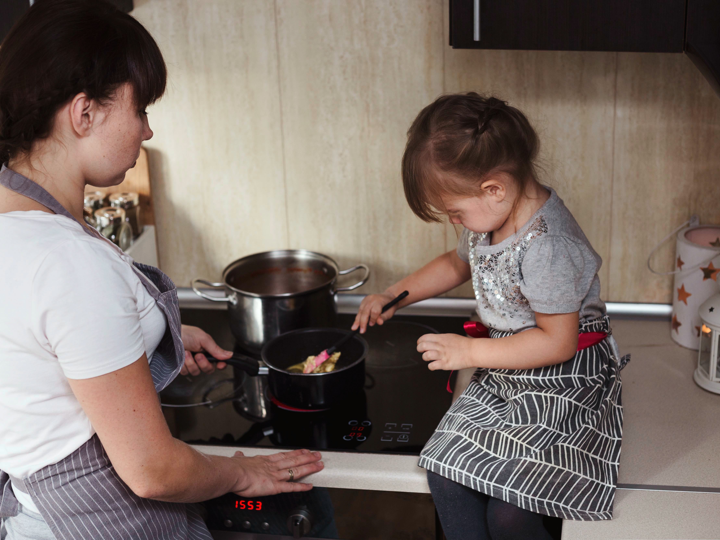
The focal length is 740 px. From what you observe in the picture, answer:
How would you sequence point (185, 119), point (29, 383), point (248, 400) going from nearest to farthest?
1. point (29, 383)
2. point (248, 400)
3. point (185, 119)

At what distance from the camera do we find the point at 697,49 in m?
1.09

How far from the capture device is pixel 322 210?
169 cm

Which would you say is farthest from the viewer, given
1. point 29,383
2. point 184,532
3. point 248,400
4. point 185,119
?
point 185,119

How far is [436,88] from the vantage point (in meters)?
1.54

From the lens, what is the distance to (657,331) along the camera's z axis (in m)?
1.57

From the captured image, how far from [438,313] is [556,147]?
0.44m

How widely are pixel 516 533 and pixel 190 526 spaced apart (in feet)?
1.55

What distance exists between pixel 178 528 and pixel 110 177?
0.50 meters

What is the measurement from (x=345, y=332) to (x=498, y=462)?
0.42 metres

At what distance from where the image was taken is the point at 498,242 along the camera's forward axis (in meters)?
1.19

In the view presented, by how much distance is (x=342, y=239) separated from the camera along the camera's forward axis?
1706 millimetres

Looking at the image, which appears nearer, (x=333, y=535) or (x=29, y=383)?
(x=29, y=383)

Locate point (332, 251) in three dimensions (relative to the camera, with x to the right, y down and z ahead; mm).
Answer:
(-64, -44, 1720)

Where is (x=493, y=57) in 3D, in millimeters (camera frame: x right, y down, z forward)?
(270, -429, 1504)

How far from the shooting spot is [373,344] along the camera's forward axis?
155cm

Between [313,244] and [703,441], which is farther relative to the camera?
[313,244]

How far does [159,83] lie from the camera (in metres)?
0.87

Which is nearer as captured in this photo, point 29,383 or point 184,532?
point 29,383

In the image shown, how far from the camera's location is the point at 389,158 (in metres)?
1.62

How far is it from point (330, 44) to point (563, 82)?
484 mm

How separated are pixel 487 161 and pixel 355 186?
607 millimetres

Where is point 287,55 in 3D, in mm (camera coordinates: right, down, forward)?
(-155, -459, 1579)
